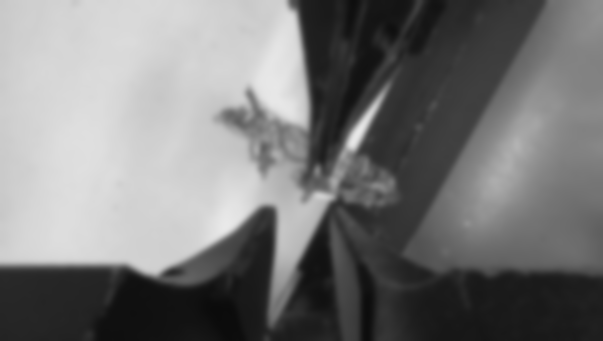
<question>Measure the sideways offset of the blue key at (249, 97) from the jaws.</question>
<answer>Left: 0.07 metres</answer>
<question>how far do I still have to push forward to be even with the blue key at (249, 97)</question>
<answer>About 0.25 metres</answer>
